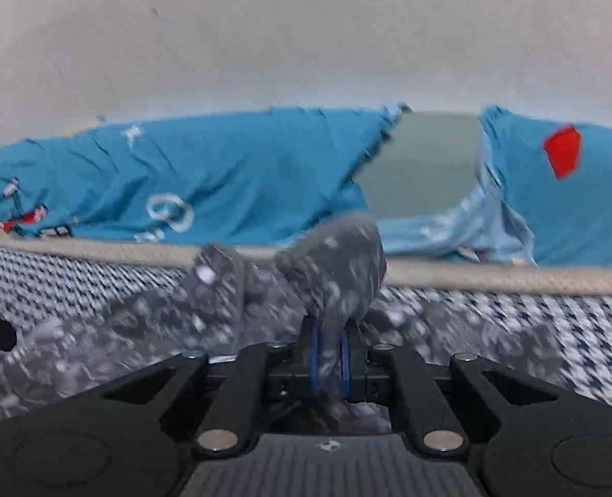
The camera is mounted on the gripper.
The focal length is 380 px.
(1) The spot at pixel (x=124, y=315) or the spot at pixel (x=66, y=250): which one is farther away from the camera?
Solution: the spot at pixel (x=66, y=250)
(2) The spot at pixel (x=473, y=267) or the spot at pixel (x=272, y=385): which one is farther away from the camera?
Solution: the spot at pixel (x=473, y=267)
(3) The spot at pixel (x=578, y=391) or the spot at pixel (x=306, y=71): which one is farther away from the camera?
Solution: the spot at pixel (x=306, y=71)
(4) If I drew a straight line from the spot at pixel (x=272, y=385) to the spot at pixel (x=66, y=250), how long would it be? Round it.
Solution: 0.54 m
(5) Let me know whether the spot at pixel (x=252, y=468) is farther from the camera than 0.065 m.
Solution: no
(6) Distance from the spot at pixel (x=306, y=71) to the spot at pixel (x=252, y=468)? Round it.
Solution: 0.49 m
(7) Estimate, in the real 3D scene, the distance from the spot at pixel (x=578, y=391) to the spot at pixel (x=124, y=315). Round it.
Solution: 0.38 m
